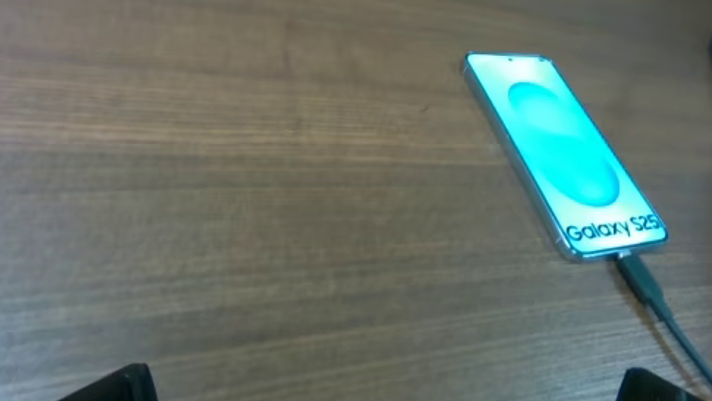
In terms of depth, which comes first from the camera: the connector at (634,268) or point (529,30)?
connector at (634,268)
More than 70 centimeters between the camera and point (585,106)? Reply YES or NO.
NO.
